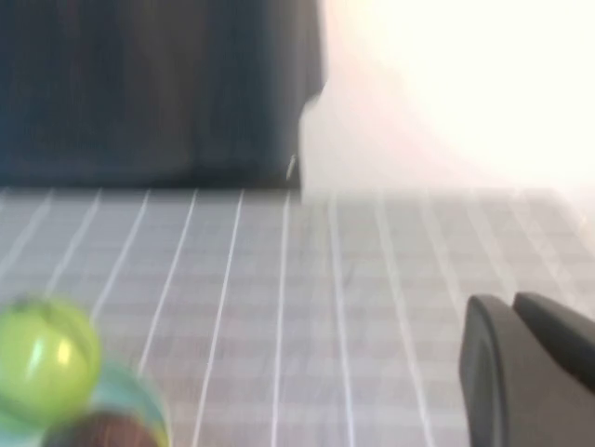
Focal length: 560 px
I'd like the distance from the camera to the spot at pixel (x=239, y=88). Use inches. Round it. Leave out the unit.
24

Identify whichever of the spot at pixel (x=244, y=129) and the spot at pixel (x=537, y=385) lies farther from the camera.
spot at pixel (x=244, y=129)

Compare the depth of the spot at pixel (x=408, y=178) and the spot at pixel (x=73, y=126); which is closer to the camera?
spot at pixel (x=73, y=126)

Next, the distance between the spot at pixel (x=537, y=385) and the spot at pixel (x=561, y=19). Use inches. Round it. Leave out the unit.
28

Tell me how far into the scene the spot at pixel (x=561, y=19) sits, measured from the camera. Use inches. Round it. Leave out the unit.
26

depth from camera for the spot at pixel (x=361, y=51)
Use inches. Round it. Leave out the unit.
27

